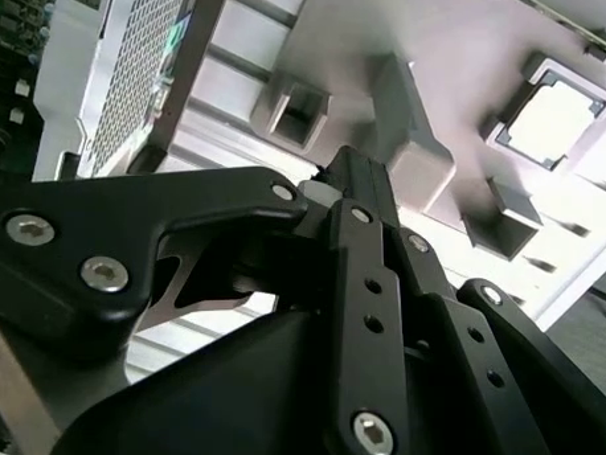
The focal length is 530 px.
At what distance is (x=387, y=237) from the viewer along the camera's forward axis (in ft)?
0.412

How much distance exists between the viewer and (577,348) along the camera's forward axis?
1.577 meters

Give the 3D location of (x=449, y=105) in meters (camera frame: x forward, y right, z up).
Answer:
(0.343, 0.097, 0.081)

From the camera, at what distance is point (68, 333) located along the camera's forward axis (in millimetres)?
69

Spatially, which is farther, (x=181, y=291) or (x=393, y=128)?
(x=393, y=128)

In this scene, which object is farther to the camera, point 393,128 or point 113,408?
point 393,128

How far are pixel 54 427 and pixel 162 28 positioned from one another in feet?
0.751

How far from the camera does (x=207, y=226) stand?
3.79 inches

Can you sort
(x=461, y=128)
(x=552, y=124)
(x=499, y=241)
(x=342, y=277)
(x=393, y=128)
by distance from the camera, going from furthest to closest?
(x=499, y=241) → (x=461, y=128) → (x=552, y=124) → (x=393, y=128) → (x=342, y=277)

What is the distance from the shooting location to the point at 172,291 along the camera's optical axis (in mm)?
100

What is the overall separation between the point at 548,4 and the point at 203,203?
0.295m

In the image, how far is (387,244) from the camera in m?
0.124

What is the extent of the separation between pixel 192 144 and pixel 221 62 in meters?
0.065

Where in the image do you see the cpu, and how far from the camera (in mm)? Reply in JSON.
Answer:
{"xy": [551, 122], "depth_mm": 330}

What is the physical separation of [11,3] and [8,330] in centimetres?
30.6

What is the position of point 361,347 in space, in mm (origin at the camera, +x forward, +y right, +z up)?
(78, 9, -18)

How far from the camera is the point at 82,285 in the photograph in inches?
2.78

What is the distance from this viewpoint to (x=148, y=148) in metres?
0.354
